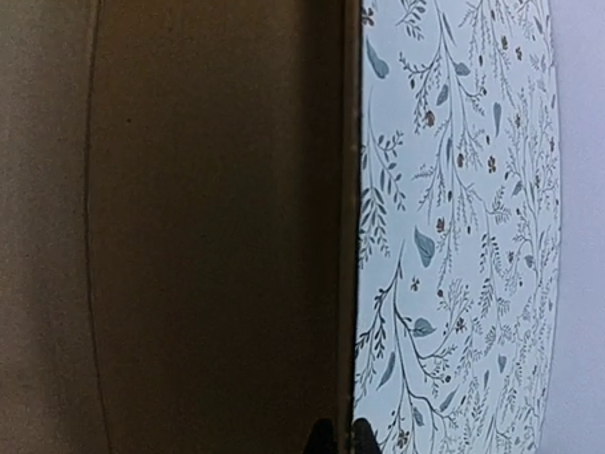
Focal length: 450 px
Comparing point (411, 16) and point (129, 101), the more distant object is point (411, 16).
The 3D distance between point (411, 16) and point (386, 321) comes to 20 centimetres.
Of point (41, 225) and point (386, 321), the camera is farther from point (386, 321).
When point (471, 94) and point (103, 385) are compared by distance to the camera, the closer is point (103, 385).
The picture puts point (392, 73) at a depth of 27 centimetres.
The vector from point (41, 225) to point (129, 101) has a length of 6 centimetres.
